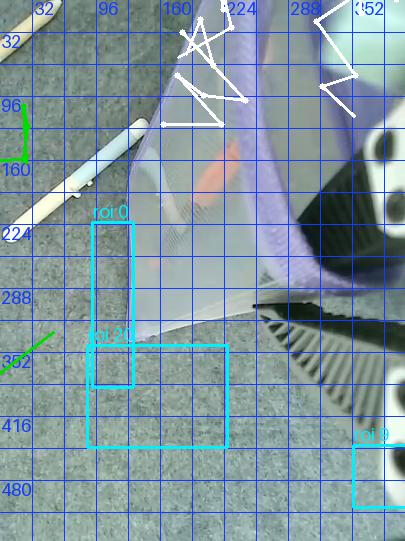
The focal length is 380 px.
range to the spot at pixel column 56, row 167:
10.2 inches
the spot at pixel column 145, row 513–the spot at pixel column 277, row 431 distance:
3.8 inches
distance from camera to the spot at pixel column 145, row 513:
9.6 inches
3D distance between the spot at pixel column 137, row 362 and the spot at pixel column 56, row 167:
5.5 inches
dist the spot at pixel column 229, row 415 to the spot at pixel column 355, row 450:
3.1 inches
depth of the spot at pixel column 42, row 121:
10.2 inches
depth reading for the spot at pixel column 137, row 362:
9.8 inches
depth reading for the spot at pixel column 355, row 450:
9.3 inches
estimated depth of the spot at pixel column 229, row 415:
9.5 inches
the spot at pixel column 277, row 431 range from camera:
9.4 inches
